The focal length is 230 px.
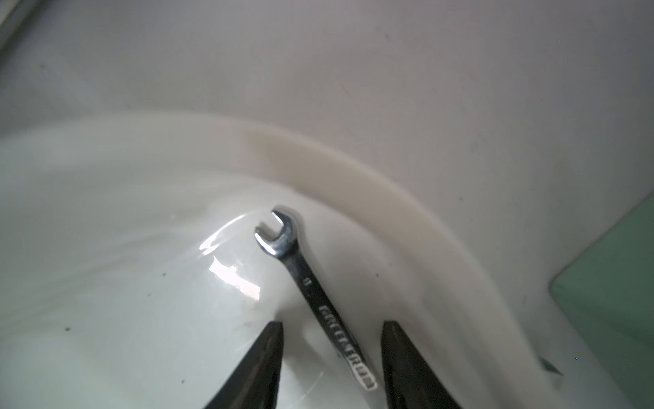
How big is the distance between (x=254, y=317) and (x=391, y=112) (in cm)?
9.2

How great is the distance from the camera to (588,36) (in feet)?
0.279

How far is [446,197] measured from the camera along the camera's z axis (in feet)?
0.294

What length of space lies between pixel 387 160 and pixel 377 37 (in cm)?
4.1

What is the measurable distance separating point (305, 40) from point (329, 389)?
13.0 cm

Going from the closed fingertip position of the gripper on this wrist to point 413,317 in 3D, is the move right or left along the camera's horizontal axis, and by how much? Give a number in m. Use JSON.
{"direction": "right", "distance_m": 0.035}

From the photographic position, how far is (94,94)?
8.0cm

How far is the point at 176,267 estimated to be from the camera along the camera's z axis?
0.291 feet

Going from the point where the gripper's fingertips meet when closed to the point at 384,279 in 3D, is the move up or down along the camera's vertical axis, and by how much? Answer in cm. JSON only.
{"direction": "up", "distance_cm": 2.2}

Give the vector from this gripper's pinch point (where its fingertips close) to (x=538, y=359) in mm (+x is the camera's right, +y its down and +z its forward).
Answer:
(92, 13, 5)

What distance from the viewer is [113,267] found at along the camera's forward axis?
0.087 m

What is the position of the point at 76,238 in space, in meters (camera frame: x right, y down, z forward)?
(-0.093, 0.012, 0.085)

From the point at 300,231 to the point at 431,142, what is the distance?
59mm

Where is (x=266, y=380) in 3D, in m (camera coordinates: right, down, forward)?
(-0.019, 0.054, 0.075)

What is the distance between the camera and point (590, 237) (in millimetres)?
94

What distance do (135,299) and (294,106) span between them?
0.304 ft

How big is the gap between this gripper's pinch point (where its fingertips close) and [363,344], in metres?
0.016

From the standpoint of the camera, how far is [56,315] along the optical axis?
0.291 ft

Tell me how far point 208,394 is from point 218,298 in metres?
0.041

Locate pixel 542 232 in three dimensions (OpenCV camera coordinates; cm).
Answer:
(8.8, 1.1, 9.3)

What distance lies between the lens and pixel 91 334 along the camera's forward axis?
0.297ft

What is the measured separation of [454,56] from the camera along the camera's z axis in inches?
3.30
